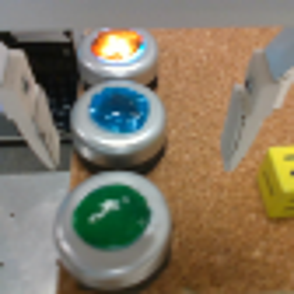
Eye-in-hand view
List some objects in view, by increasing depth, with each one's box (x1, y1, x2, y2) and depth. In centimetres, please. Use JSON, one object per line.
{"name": "green button", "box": [74, 186, 150, 248], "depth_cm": 20.0}
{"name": "yellow cube", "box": [259, 147, 294, 217], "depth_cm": 23.6}
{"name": "blue button", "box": [91, 88, 150, 133], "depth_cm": 25.2}

